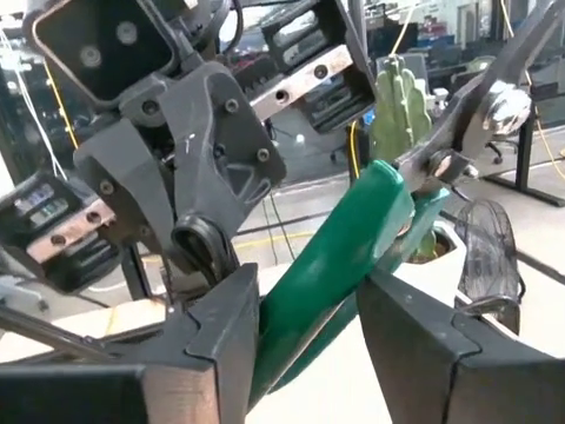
Along the camera's viewing axis, pixel (80, 210) is 172 mm out.
The z-distance from the camera to the green-handled pruner at (365, 224) is 93 mm.
The distance from the camera to pixel (350, 60) is 167 mm.
The front-to-back separation from pixel (381, 85) back to pixel (338, 166) is 3416 mm.
Between pixel (427, 307) and pixel (252, 95), the object deeper in the scene is pixel (252, 95).
The depth of pixel (198, 125) is 138 mm.
